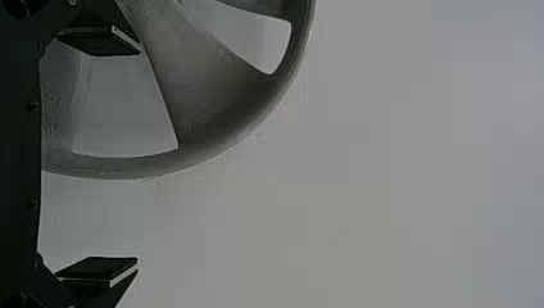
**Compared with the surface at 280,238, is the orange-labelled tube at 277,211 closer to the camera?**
I'd need a view that shows the orange-labelled tube, and this one doesn't.

**Is the surface at 481,205 more distant from the camera than 50 cm?**
No

**Find a wheel. Give the pixel, then the depth in centimeters.**
205,90, 20.4 cm

